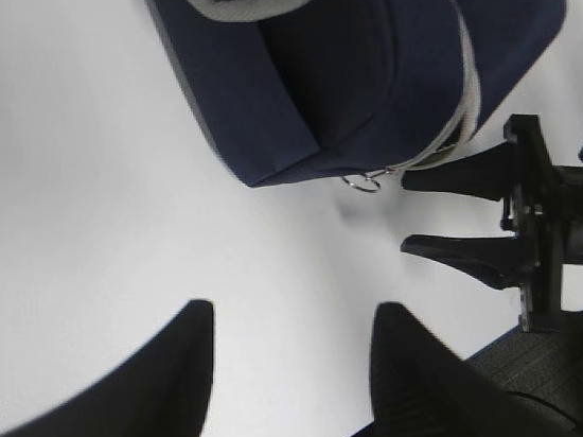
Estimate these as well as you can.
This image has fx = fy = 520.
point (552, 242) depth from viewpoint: 29.0cm
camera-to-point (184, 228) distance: 33.6cm
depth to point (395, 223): 39.7cm
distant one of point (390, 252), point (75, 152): point (390, 252)
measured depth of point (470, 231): 42.7cm
